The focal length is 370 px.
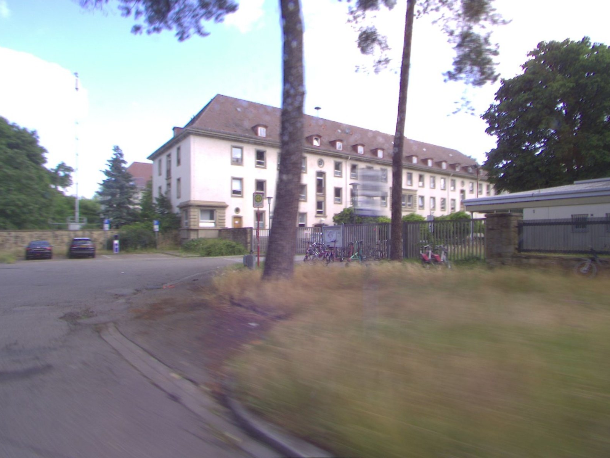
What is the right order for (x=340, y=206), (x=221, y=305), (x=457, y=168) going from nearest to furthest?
(x=221, y=305), (x=340, y=206), (x=457, y=168)

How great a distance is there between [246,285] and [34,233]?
114 ft

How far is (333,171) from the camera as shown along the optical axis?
50710mm

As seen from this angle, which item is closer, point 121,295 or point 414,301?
point 414,301

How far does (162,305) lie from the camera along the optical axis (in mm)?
9013

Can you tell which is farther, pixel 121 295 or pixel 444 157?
pixel 444 157

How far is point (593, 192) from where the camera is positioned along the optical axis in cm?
1990

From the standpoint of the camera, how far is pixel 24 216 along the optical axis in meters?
48.8

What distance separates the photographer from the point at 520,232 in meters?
14.9

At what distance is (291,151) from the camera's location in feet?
32.1

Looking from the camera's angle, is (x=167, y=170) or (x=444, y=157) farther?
(x=444, y=157)

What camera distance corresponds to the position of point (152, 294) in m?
11.2

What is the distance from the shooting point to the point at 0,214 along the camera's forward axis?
46.9 m

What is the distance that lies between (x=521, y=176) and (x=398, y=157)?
21.2m

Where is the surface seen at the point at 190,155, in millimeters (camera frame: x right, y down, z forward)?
(-12177, -7514, 40323)

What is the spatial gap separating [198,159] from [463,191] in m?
49.8

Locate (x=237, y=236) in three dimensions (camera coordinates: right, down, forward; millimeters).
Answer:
(-6843, 774, 38150)

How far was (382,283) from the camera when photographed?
9.54 m

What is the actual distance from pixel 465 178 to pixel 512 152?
37993mm

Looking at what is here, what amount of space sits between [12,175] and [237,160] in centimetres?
2462

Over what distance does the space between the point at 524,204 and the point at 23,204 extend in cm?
4933

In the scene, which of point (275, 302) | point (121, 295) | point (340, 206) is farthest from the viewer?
point (340, 206)

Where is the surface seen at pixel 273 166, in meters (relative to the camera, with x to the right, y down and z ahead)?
(-3.81, -7.24, 45.43)
